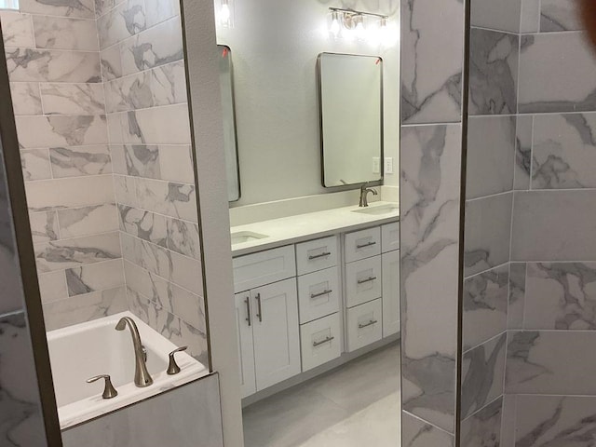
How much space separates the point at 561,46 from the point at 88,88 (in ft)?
6.74

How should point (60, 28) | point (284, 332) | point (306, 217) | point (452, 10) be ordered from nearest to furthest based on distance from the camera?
point (452, 10) < point (60, 28) < point (284, 332) < point (306, 217)

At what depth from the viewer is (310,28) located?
10.7ft

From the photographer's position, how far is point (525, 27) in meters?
1.04

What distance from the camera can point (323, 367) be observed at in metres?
2.99

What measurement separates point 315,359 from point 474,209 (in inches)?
80.2

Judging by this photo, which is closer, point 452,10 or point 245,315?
point 452,10

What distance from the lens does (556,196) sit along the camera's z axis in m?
1.08

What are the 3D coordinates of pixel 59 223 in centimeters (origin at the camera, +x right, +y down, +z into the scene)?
(-113, 0, 238)

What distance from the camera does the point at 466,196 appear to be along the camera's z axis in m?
0.98

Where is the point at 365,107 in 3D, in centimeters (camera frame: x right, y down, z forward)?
(49, -84, 366)

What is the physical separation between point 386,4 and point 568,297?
3072 mm

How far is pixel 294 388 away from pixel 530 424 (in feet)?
6.10

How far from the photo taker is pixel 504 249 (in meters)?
1.11

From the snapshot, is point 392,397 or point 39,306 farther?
point 392,397

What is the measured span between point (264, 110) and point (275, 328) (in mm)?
1323

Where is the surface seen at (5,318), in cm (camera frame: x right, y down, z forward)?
(-35, 11, 60)

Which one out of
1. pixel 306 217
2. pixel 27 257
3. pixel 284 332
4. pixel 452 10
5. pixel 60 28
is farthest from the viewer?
pixel 306 217

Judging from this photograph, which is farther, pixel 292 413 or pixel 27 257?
pixel 292 413

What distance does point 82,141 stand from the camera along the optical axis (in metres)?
2.39

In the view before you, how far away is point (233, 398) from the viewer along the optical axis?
6.66ft

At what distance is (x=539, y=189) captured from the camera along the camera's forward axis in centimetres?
109

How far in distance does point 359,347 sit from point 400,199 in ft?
7.23
